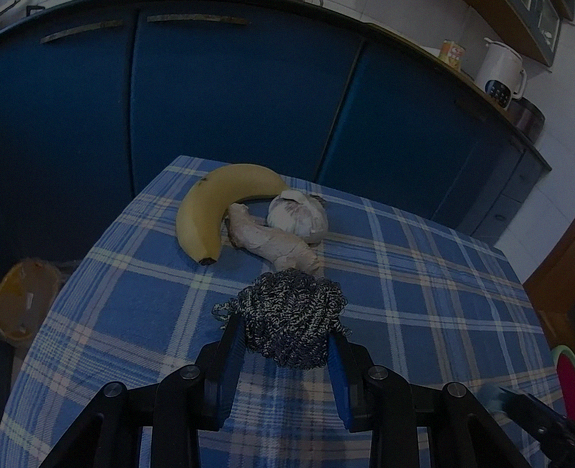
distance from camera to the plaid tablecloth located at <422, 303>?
approx. 21.6 cm

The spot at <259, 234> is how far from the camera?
approx. 20.6 cm

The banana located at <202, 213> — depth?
approx. 19.4 cm

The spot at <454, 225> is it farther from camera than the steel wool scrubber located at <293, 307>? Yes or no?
yes

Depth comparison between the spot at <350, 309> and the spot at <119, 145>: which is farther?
the spot at <119, 145>

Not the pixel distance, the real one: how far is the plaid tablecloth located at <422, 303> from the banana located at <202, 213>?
approx. 20.5 cm

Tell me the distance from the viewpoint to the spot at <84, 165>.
approx. 37.0 cm

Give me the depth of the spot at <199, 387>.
approx. 6.8 cm

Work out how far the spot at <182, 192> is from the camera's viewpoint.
approx. 25.8 cm

